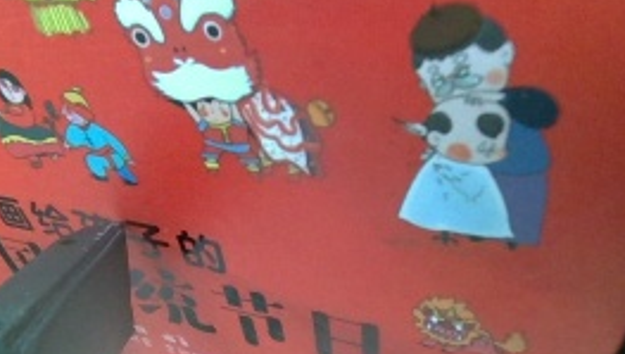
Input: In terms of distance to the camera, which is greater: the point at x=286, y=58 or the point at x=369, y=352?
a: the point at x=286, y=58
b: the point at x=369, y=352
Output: b
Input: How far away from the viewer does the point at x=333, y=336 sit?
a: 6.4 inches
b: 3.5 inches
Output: b
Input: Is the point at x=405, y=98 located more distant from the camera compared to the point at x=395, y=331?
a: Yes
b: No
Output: b
